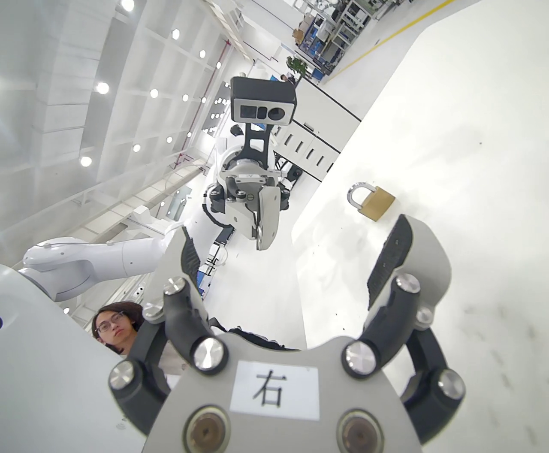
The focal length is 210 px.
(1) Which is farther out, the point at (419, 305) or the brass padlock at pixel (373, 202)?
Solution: The brass padlock at pixel (373, 202).
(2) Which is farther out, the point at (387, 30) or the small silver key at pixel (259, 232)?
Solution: The point at (387, 30).
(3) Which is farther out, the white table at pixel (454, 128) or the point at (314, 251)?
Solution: The point at (314, 251).
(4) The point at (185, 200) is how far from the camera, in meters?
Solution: Approx. 5.188 m.
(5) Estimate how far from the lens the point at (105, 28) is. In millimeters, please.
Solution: Approx. 2446 mm.
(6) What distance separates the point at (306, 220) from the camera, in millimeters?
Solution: Approx. 551 mm.
